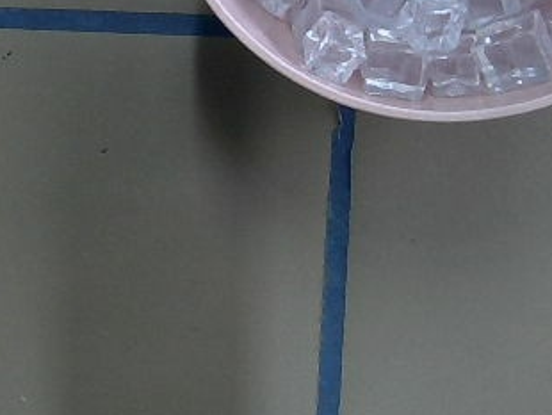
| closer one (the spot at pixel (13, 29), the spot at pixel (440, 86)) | The spot at pixel (440, 86). |
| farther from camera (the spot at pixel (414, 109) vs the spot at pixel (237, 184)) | The spot at pixel (237, 184). |
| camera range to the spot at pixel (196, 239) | 0.382 metres. |
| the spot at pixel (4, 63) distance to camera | 0.386 metres. |
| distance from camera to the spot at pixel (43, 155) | 0.385 metres. |
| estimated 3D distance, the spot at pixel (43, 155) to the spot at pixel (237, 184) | 0.093 metres. |
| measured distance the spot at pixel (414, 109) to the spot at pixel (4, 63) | 0.205 metres. |
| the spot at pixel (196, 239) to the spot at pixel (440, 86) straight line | 0.133 metres. |
